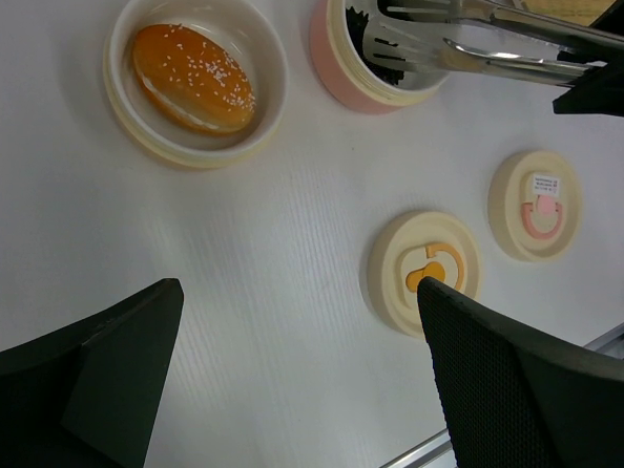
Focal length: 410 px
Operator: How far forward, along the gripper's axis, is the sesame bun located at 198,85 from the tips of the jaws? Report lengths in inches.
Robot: 5.6
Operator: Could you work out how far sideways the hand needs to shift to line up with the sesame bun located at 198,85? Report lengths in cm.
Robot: left 5.9
